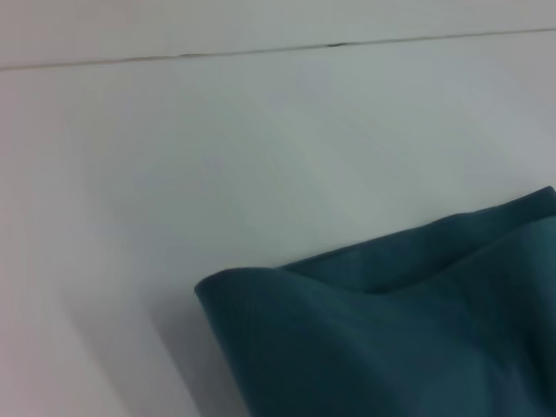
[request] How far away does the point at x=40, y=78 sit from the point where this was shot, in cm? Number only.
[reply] 29.1
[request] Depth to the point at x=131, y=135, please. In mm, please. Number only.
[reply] 288
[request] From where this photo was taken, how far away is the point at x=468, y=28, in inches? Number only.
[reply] 19.5
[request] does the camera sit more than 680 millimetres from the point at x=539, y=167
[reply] nope
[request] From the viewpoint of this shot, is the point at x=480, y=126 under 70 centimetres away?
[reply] yep
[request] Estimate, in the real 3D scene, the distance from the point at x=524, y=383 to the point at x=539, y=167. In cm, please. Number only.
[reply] 17.4
